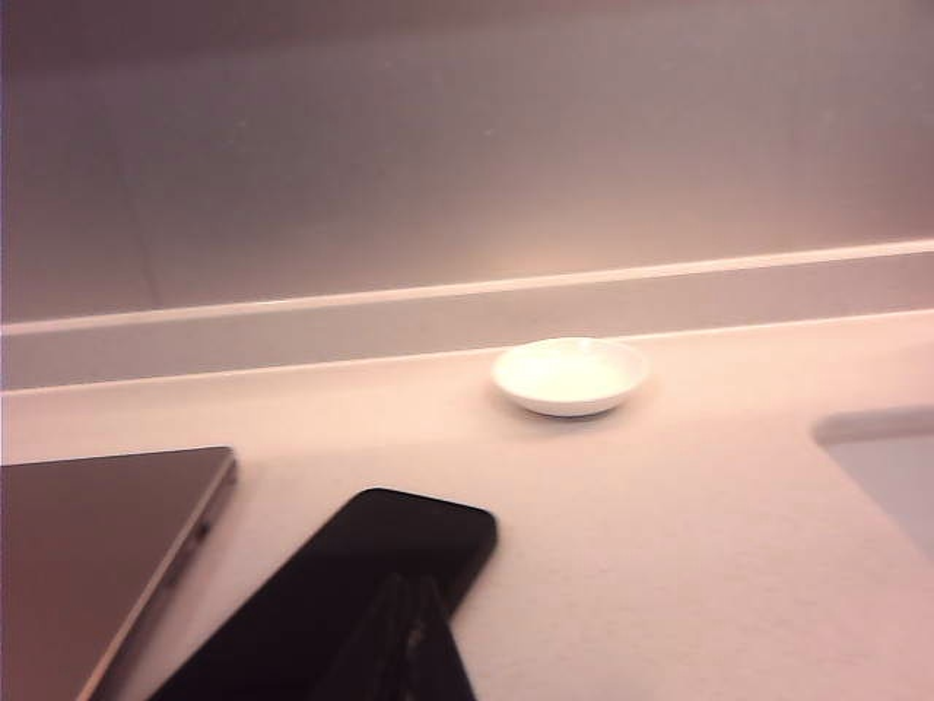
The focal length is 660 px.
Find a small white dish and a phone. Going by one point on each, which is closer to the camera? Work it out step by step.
Small white dish: pixel (571, 377), depth: about 45.9 cm
Phone: pixel (350, 586), depth: about 27.6 cm
Depths: 27.6 < 45.9
Answer: phone
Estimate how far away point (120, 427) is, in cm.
46.3
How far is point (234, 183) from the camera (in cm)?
49.8
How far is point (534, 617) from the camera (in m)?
0.266
